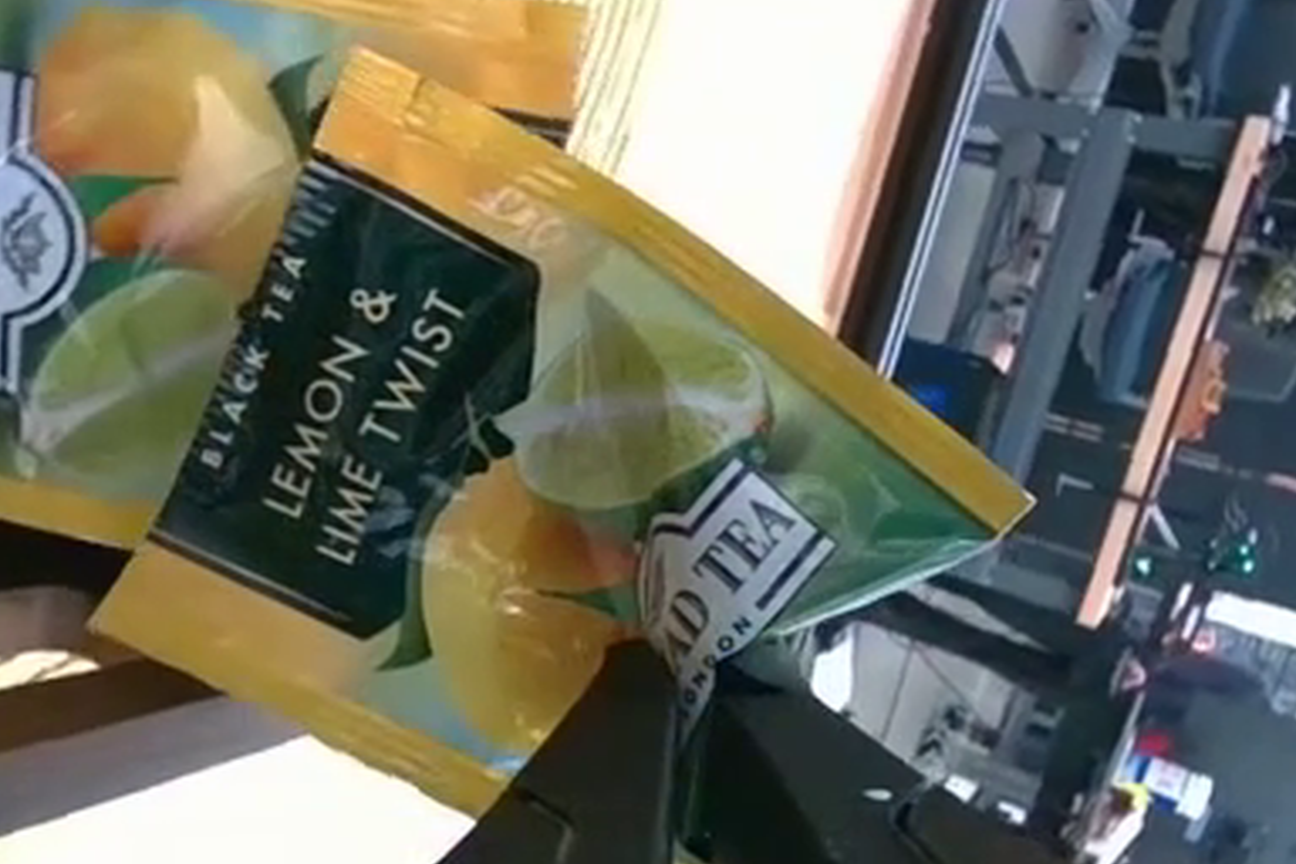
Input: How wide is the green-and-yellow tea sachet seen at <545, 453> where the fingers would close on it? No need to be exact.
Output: ~0.06 meters
